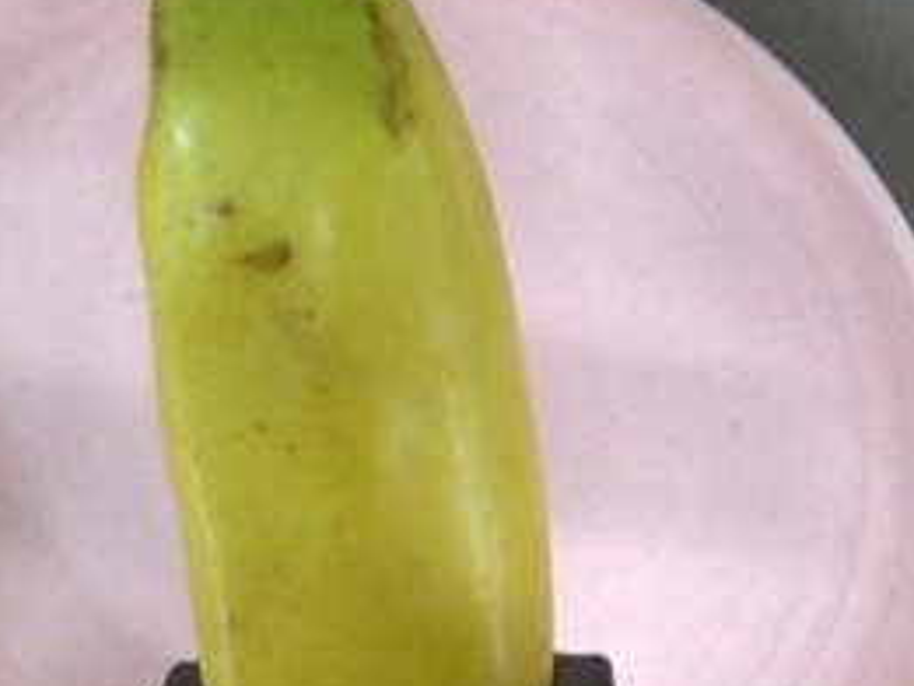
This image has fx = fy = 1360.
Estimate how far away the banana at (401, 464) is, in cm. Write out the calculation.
Actual span ≈ 3.6 cm
Edge pixels: (173, 474), (537, 459)
Span in pixels = √((537 − 173)² + (474 − 459)²) = 364 px
Depth = focal length × actual span ÷ span in pixels = 1360 × 3.6 ÷ 364 = 13.5 cm
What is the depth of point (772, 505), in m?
0.214
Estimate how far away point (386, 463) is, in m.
0.128
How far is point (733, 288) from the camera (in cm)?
20.7
